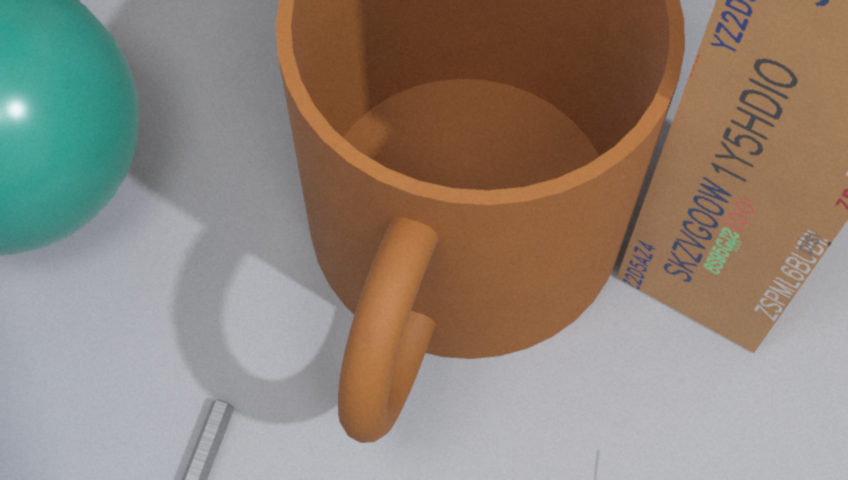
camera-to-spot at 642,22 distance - 270 mm
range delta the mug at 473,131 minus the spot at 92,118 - 50 mm
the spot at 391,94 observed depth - 335 mm
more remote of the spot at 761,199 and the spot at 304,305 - The spot at 304,305
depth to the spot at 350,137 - 331 mm
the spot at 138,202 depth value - 327 mm
